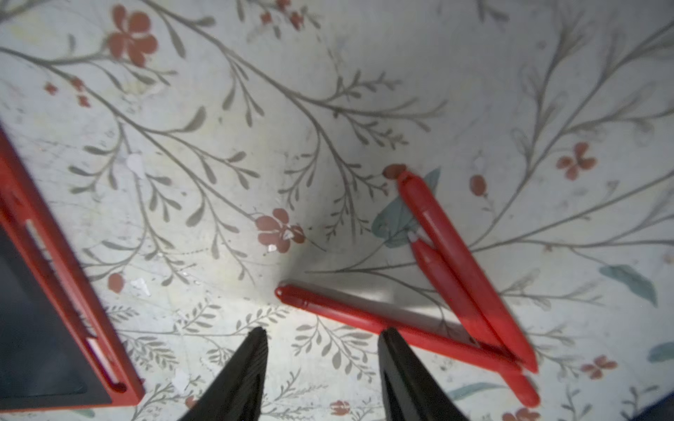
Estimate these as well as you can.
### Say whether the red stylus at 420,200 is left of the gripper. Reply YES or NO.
NO.

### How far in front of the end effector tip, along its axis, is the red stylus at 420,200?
0.014 m.

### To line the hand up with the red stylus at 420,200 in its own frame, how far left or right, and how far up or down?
Right by 0.033 m, up by 0.052 m.

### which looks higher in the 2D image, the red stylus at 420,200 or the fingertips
The red stylus at 420,200.

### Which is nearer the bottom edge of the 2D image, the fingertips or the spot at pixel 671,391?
The spot at pixel 671,391.

